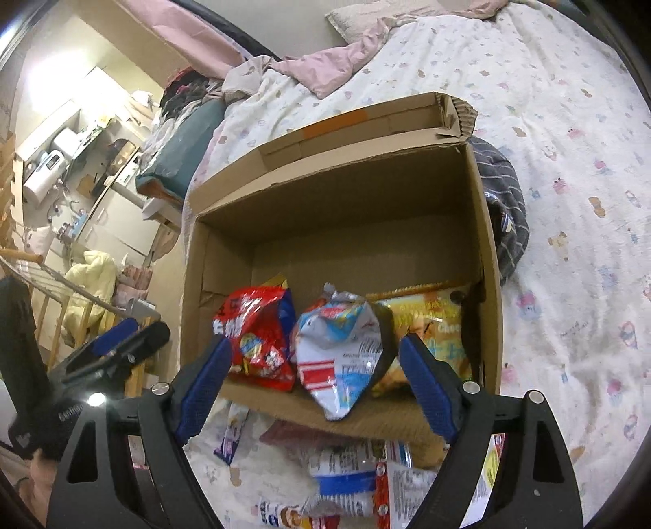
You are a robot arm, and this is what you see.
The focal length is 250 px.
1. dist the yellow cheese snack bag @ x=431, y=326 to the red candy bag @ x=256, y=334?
about 15.1 cm
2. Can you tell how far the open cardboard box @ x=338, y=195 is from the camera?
about 21.0 cm
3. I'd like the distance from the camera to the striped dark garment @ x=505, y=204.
about 17.2 cm
